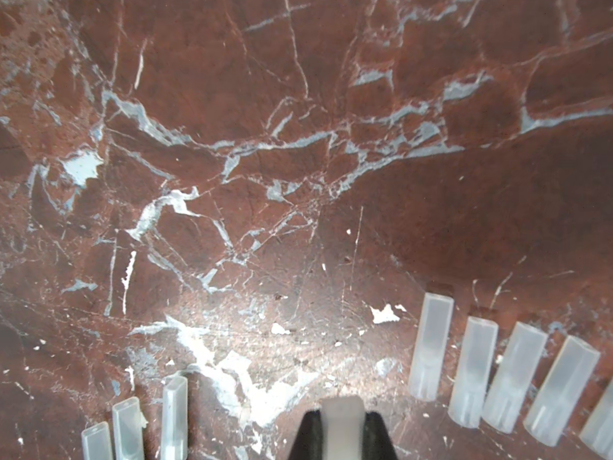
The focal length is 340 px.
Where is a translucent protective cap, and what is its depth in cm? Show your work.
Location: (526, 346)
Edges: (494, 427), (533, 326)
Apparent size = sqrt((533 - 494)^2 + (427 - 326)^2) = 108 px
Physical size ≈ 4.1 cm
Depth = focal length * physical size / apparent size = 340 * 4.1 / 108 = 12.9 cm
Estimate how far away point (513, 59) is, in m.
0.127
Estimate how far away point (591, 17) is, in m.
0.121
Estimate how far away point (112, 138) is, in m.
0.158
